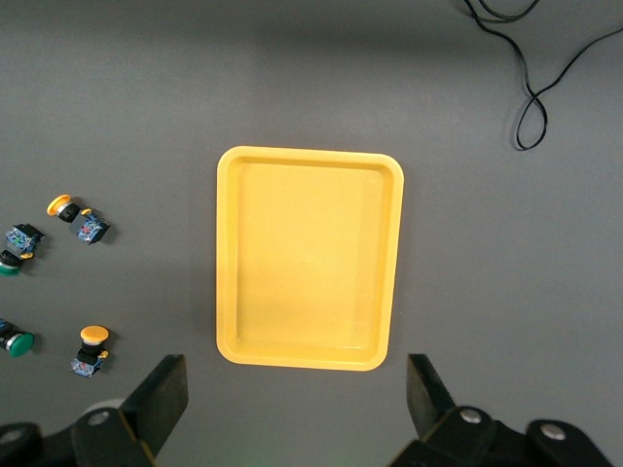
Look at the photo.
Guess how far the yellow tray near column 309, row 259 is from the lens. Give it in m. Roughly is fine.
The depth is 0.58 m.
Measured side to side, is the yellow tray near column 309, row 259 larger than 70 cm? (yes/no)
no
